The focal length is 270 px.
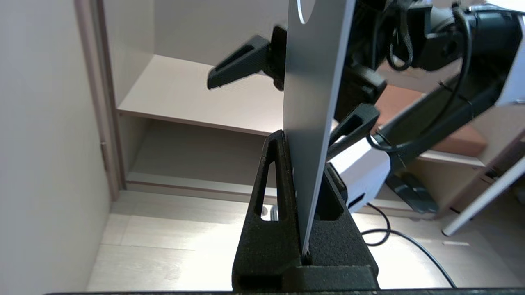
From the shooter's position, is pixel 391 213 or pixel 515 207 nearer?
pixel 391 213

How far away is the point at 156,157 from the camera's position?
3.831 feet

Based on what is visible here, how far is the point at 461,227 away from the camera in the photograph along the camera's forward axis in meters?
1.415

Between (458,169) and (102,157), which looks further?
(458,169)

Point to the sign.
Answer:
(315, 103)

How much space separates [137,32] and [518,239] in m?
2.174

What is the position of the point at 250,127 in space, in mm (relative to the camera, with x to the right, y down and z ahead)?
(-38, -79, 950)

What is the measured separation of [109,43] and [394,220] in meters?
1.385

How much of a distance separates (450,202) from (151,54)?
1.586 metres

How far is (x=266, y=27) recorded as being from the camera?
3.789ft

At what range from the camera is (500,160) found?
3.858ft

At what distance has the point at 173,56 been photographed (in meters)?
1.206

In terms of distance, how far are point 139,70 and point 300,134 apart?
1.066 metres

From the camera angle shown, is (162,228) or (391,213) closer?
(162,228)

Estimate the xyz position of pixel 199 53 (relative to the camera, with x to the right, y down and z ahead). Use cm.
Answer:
(-27.6, -43.8, 121.2)

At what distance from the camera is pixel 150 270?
0.883 m

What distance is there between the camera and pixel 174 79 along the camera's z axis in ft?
3.523

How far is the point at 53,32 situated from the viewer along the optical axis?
528mm
